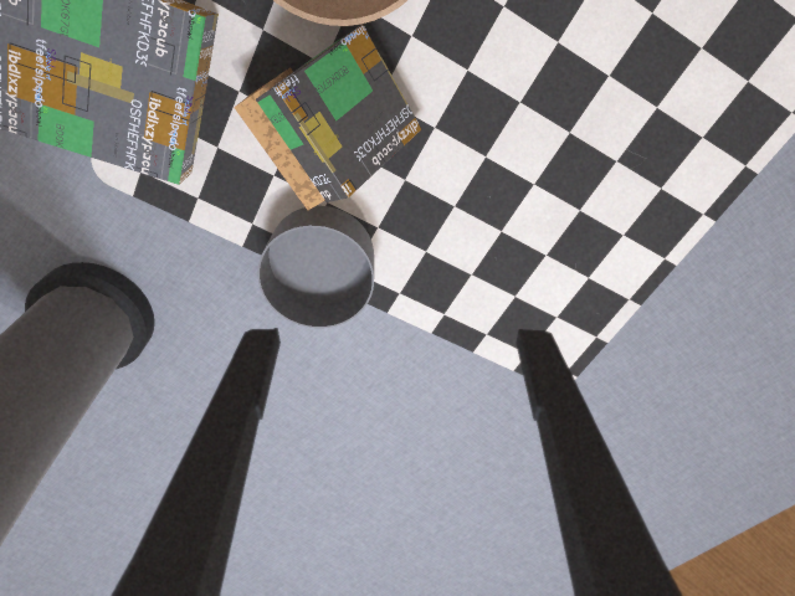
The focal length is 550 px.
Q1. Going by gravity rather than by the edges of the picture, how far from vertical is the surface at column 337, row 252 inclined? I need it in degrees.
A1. 90

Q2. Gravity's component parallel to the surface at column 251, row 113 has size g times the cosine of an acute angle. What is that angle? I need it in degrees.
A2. 90

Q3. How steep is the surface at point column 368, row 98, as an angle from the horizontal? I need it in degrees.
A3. 46

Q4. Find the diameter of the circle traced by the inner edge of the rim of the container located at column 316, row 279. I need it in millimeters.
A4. 78

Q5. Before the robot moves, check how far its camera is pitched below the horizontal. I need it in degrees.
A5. 60

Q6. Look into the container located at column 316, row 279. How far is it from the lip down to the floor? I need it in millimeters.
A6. 32

